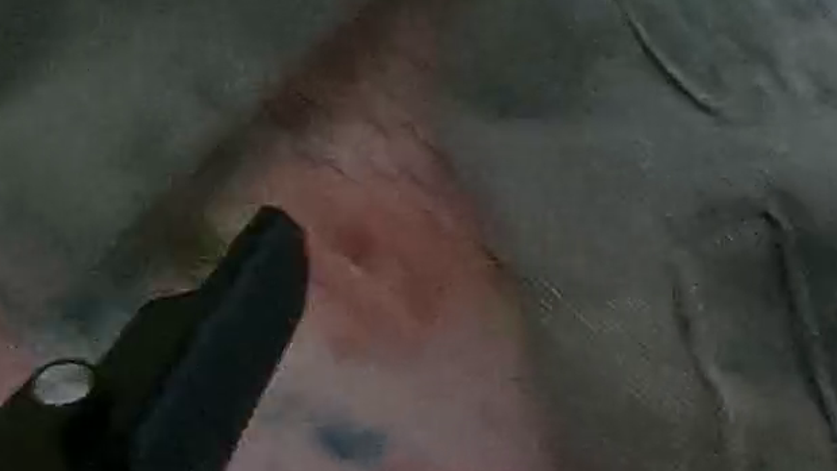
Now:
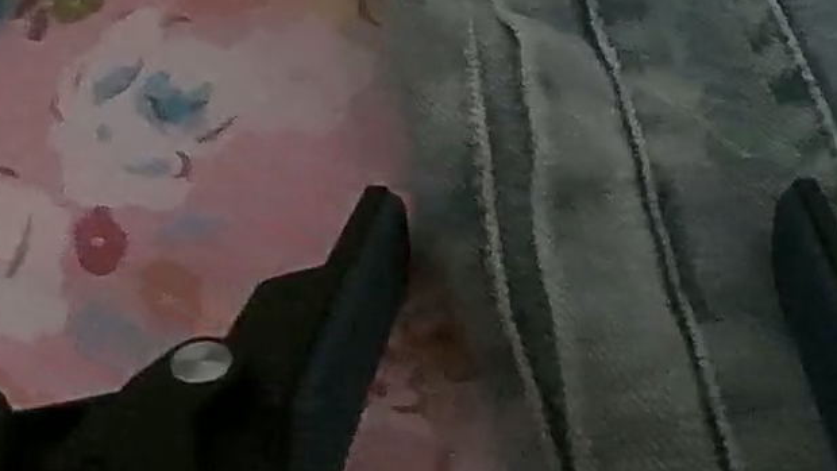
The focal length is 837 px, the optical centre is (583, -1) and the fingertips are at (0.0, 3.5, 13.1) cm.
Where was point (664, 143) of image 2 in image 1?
out of view
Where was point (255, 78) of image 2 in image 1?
[438, 416]
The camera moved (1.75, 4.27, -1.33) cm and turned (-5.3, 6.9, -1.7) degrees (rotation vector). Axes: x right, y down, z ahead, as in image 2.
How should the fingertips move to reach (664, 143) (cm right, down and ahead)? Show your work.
Match in image 1: out of view, so can't triangulate
Estimated depth: about 12.9 cm
Right of the camera = (x - centre x) * depth / focal length = (664 - 583) * 12.9 / 837 = 1.2 cm
Down from the camera = (y - centre y) * depth / focal length = (143 - (-1)) * 12.9 / 837 = 2.2 cm
From the fingertips = (right, down, depth) - fingertips = (1.2, 2.2, 12.9) - (0.0, 3.5, 13.1) = (1.2, -1.3, -0.2) cm
Between the fingers? maybe
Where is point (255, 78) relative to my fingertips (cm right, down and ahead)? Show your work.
Match in image 1: (438, 416)
Lens distortion: too large to triangulate
Estimated depth: about 14.1 cm
Right of the camera: about -5.8 cm
Down from the camera: about 1.4 cm
From the fingertips = (right, down, depth) - fingertips = (-5.8, 1.4, 14.1) - (0.0, 3.5, 13.1) = (-5.8, -2.1, 1.0) cm
Between the fingers? no
